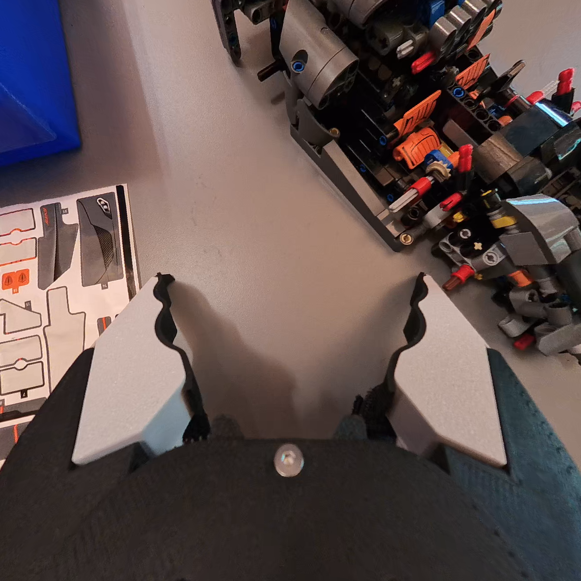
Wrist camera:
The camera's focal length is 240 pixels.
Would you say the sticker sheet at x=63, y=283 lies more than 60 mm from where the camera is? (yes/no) Yes
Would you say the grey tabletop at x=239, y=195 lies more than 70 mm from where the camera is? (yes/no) Yes
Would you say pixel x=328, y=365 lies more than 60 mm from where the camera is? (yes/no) Yes
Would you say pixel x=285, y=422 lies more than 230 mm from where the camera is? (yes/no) No
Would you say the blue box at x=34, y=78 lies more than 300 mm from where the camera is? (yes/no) No
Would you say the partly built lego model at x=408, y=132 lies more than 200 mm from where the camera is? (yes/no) No
